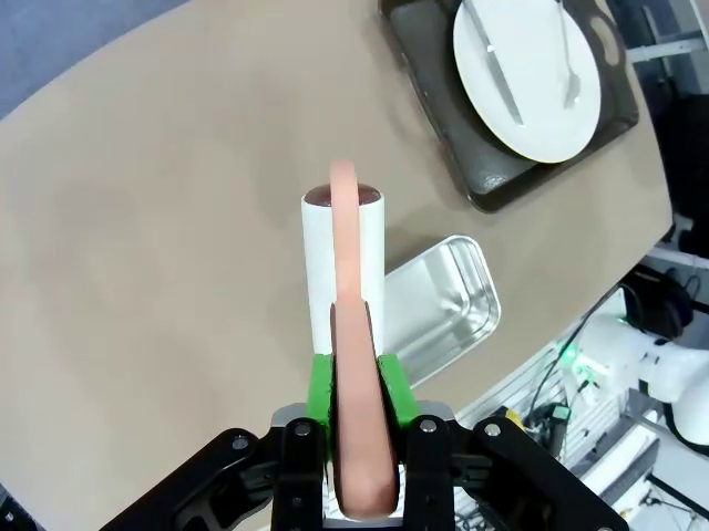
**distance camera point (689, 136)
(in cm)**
126.7 centimeters

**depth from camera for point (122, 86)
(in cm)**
33.2 centimeters

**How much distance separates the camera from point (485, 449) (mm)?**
99 millimeters

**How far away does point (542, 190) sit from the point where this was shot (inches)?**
19.5 inches

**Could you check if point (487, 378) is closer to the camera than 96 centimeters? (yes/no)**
Yes

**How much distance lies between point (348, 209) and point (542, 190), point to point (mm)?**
424 millimeters

